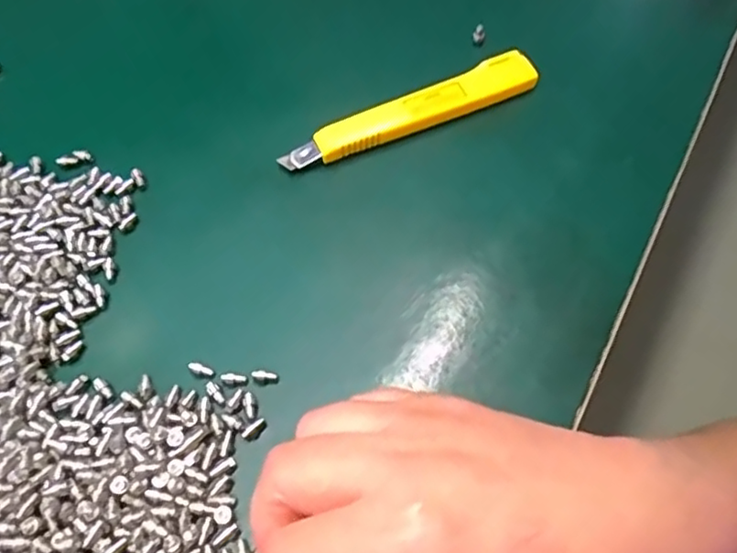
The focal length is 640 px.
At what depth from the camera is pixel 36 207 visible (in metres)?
0.29

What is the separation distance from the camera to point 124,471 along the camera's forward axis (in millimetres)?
229

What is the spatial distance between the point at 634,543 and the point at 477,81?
213mm

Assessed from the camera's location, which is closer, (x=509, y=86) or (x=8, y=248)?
(x=8, y=248)

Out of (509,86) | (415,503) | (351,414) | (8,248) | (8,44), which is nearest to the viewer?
(415,503)

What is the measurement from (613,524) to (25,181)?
0.29m

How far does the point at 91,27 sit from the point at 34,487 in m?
0.43

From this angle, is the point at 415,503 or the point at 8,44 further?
the point at 8,44

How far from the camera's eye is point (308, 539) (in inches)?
7.29

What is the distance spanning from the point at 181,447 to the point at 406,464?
9.5 cm

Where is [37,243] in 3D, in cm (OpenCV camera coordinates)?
(-14.8, -1.5, 28.6)

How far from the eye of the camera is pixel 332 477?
192mm

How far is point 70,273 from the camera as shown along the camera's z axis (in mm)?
279

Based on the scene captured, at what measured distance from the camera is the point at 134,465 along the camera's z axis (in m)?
0.23

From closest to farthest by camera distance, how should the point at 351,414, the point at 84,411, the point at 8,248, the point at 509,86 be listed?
the point at 351,414
the point at 84,411
the point at 8,248
the point at 509,86

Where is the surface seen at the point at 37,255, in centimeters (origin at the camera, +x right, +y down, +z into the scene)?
(-14.6, -0.9, 28.2)

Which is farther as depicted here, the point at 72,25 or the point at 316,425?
the point at 72,25

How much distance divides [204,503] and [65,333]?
9.4 centimetres

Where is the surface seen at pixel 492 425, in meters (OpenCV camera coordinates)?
(0.040, 0.049, 0.209)

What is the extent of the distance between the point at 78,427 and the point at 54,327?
0.153ft

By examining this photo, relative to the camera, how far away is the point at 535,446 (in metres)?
0.20

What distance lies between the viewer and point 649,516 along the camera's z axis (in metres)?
0.20

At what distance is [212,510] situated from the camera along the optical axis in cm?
23.0
